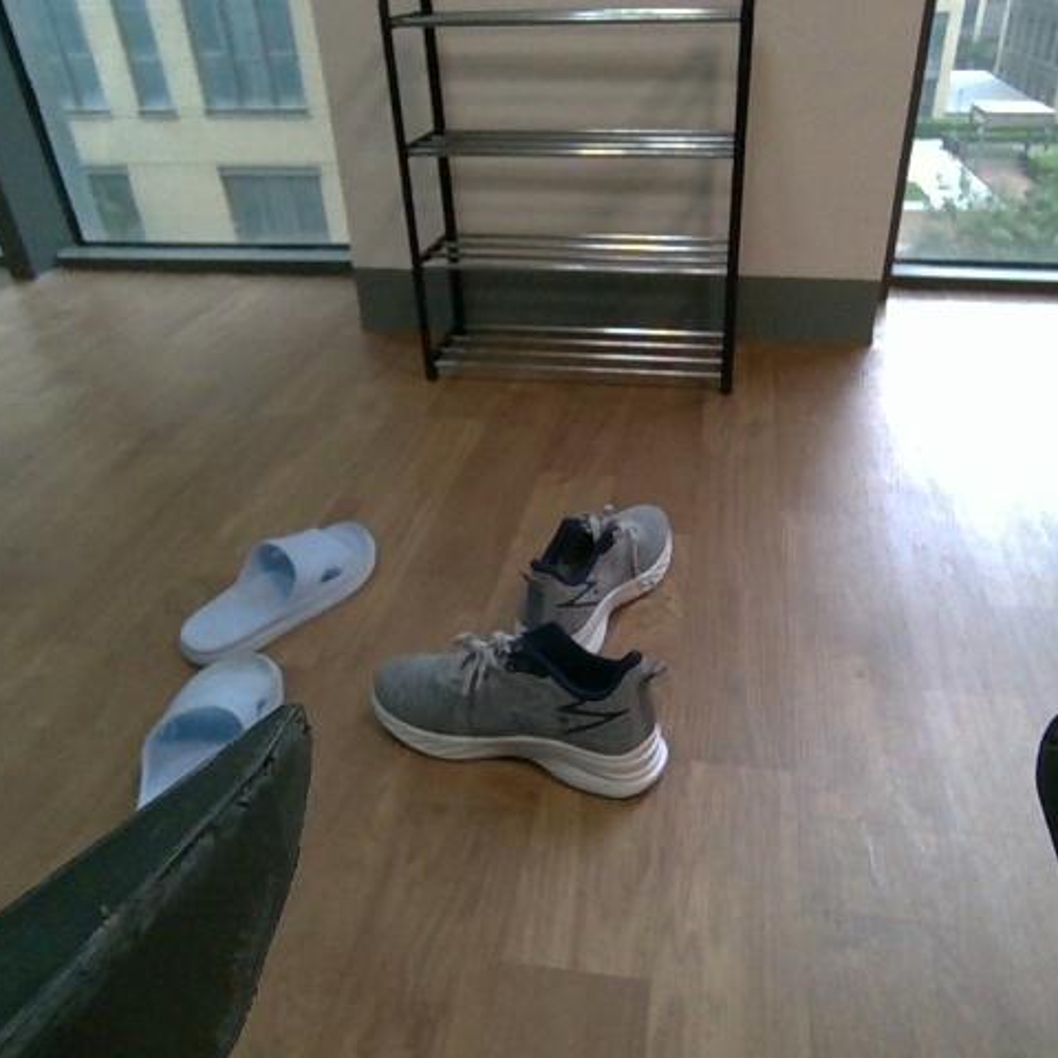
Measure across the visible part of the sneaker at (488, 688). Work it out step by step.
True span ≈ 24.8 cm
Edge pixels: (387, 665), (657, 728)
Span in the image = √((657 − 387)² + (728 − 665)²) = 277 px
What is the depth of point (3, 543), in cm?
103.2
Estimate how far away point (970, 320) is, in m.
1.686
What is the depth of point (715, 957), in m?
0.608
